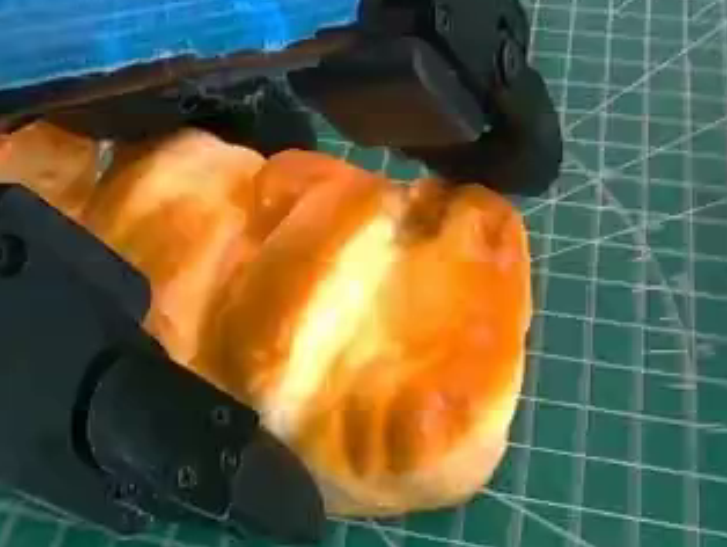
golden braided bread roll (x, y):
(316, 302)
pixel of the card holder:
not found
